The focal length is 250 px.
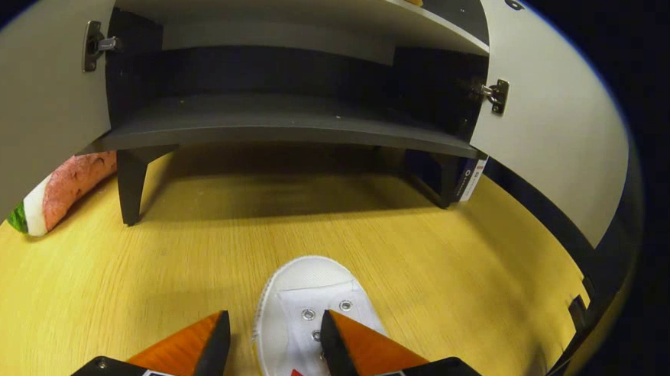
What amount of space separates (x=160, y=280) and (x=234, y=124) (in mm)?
165

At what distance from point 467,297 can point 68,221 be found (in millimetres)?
484

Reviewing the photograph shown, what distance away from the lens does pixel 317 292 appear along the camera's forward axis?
0.15 meters

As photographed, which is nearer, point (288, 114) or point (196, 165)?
point (288, 114)

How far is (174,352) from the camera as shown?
67 millimetres

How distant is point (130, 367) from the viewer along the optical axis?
4.0 cm

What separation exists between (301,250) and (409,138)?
0.574 feet

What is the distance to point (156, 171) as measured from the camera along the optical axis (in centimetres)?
28.7

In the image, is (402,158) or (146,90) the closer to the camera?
(146,90)

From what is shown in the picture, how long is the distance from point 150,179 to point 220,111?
0.536ft

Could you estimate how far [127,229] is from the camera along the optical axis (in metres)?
0.18

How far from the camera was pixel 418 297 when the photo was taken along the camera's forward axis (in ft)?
0.68

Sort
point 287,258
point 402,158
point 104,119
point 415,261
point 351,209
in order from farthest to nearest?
point 402,158, point 351,209, point 415,261, point 287,258, point 104,119

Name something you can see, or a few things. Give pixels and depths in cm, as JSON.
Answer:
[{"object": "white shoe", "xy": [298, 335], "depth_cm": 12.1}, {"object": "floor", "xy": [215, 244], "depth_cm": 20.5}, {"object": "dark bottom shelf", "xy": [276, 130], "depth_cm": 20.1}]

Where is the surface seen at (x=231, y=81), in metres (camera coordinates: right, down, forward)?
(-0.163, -0.216, 0.360)

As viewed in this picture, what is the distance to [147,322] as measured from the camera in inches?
4.45

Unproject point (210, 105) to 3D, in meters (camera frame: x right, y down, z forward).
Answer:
(-0.138, -0.116, 0.246)

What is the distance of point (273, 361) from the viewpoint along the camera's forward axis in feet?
0.33
